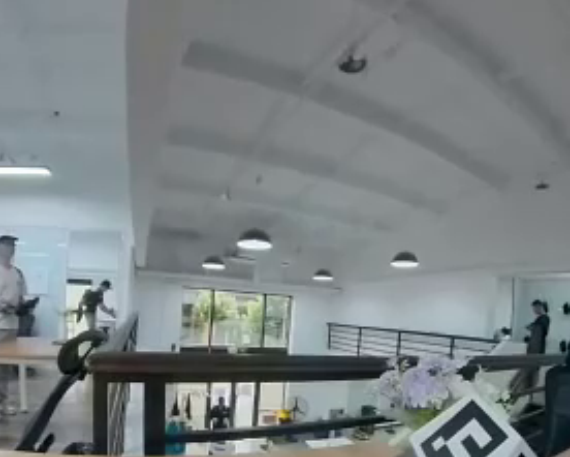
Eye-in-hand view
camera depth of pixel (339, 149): 492.8 centimetres.
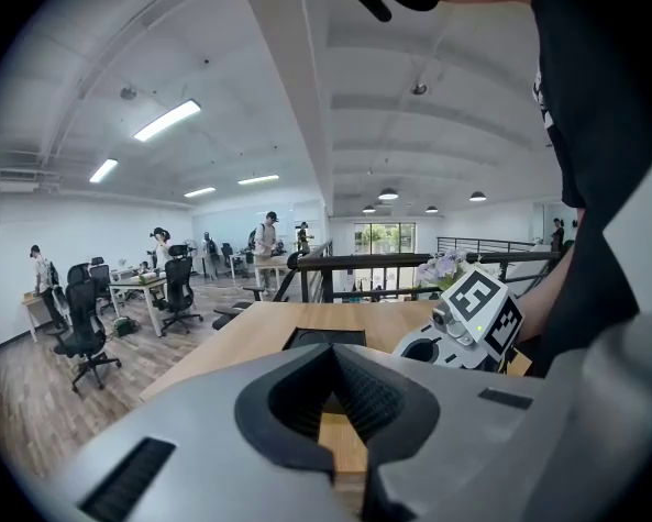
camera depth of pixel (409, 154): 407.9 centimetres.
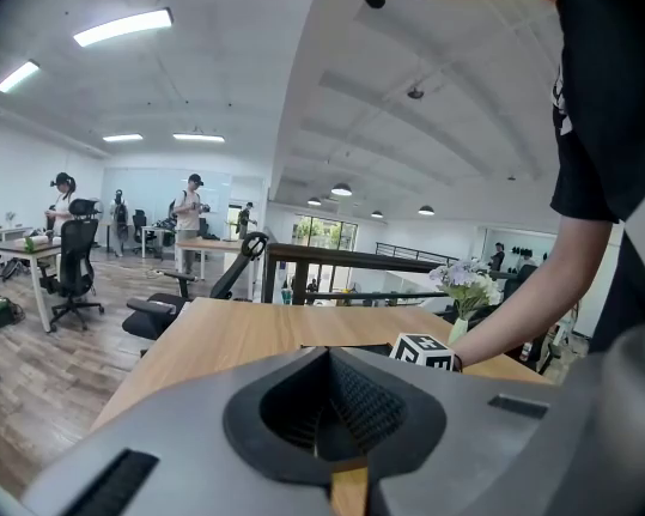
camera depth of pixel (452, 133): 297.5 centimetres.
